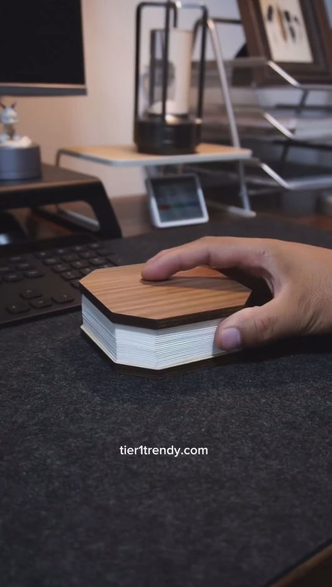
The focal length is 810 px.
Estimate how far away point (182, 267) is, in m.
0.59
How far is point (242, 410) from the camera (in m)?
0.51
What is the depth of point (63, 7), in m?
0.90
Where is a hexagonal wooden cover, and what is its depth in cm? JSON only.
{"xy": [162, 296], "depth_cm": 55.7}
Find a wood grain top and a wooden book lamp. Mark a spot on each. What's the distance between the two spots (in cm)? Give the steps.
Wood grain top: pixel (147, 159), depth ≈ 88.3 cm
Wooden book lamp: pixel (157, 314), depth ≈ 52.2 cm
Offset across the image ≈ 16.0 cm
Depth offset = 88.3 − 52.2 = 36.1 cm
Total distance = √(offset across the image² + depth offset²) = √(16.0² + 36.1²) = 39.5 cm
